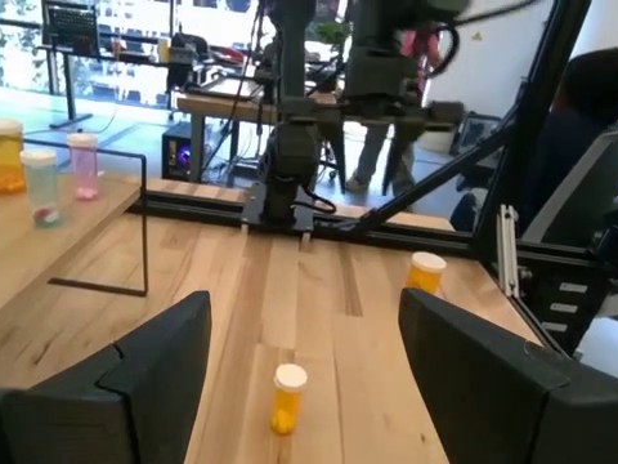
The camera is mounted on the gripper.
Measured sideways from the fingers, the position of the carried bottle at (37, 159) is 19.4 centimetres left.
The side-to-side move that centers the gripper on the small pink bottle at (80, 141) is 18.7 centimetres left.
